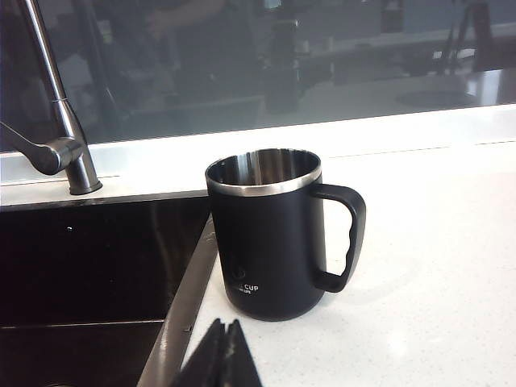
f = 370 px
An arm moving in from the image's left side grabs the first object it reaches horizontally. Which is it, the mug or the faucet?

the faucet

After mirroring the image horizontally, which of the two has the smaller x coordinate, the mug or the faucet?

the mug

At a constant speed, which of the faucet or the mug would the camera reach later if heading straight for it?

the faucet

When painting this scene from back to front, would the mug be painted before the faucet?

no

